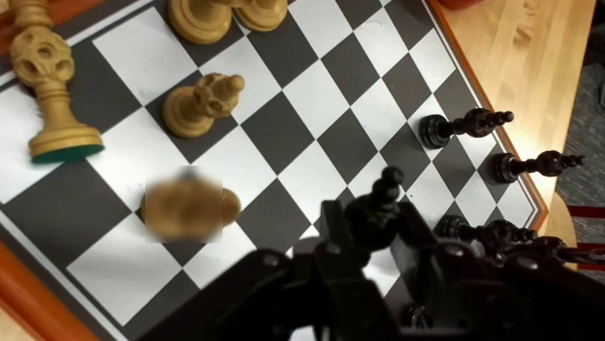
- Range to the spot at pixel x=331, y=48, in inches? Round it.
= 12
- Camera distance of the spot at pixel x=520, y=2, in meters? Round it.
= 0.46
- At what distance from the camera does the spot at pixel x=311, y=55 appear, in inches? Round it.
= 11
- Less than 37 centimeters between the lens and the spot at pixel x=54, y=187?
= Yes
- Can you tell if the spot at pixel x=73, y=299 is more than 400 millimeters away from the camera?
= No
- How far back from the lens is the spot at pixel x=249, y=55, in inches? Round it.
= 10
